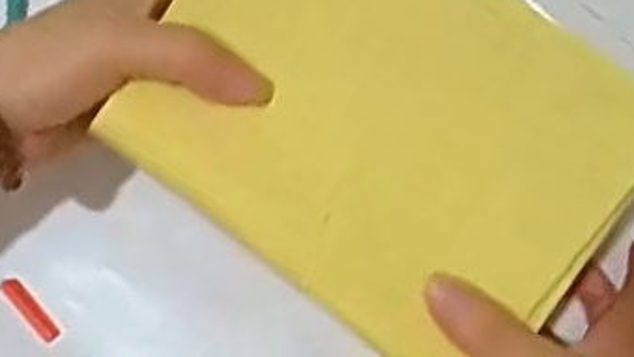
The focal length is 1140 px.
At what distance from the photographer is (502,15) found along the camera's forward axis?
15.37 inches

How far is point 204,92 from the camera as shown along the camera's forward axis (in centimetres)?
38.7

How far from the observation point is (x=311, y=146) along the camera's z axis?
402 mm

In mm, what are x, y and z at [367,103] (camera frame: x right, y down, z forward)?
(18, -26, 400)

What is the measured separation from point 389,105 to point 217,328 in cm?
13.7

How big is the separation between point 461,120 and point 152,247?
0.154 m

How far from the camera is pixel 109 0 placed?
0.397 metres

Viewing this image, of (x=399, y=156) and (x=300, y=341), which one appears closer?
(x=399, y=156)

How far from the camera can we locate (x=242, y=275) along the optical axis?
48.5cm

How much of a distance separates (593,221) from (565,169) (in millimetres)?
21

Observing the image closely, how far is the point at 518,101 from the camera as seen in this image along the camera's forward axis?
39.6cm

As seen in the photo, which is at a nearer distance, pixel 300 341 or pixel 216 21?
pixel 216 21

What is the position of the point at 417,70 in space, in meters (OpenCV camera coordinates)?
(0.035, -0.038, 0.397)

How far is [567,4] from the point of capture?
1.766 ft

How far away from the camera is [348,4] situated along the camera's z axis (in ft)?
1.280

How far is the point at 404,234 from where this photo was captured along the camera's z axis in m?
0.408

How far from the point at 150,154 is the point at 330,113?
0.065 metres

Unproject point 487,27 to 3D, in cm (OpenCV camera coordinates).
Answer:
(5.8, -5.2, 39.2)

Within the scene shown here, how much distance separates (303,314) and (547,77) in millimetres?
154

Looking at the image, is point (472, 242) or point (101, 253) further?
point (101, 253)

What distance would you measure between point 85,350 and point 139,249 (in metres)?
0.047
